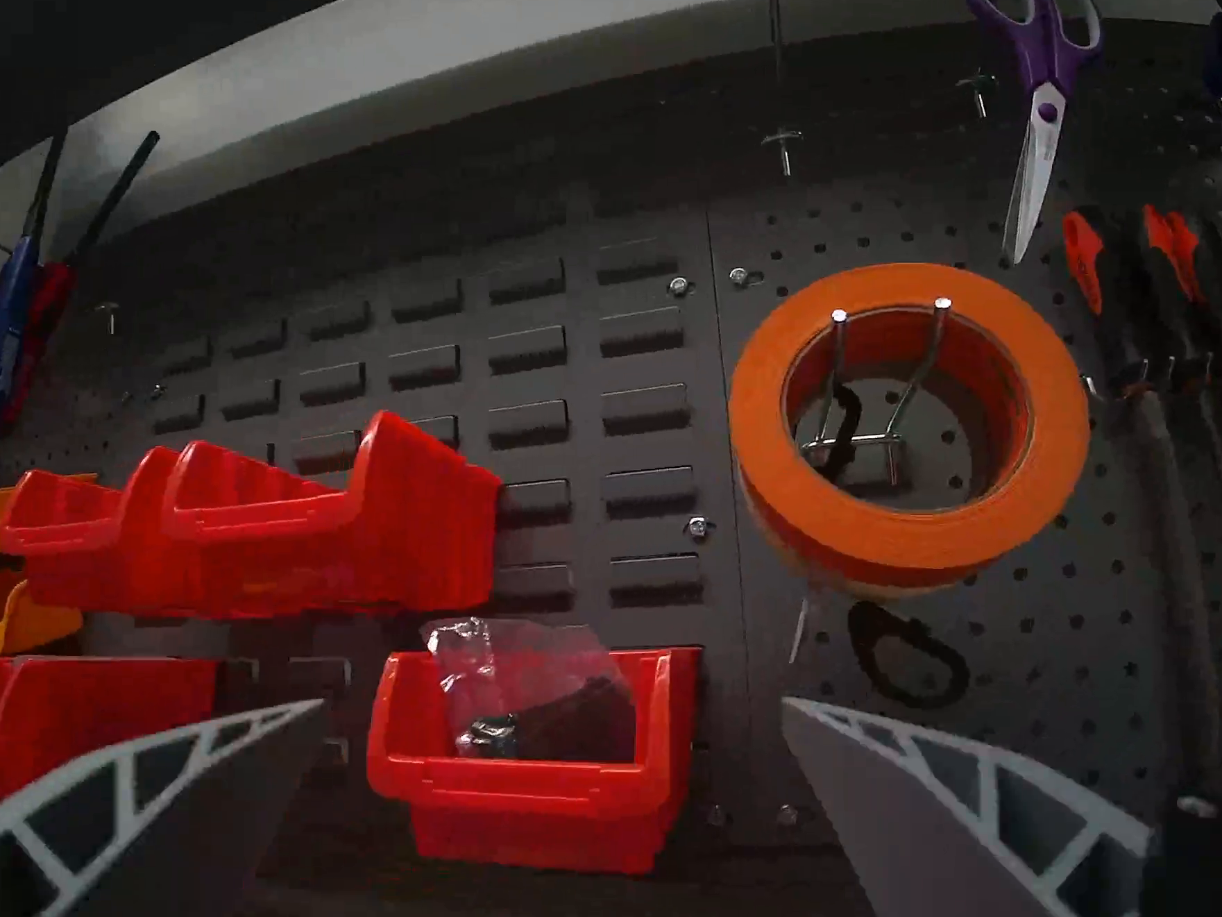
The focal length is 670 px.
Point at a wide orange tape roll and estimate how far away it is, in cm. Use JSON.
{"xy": [1000, 349], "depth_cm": 21.2}
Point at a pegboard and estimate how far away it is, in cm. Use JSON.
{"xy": [544, 344], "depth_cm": 42.1}
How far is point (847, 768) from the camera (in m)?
0.091
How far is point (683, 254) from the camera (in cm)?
41.1
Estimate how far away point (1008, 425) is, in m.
0.222
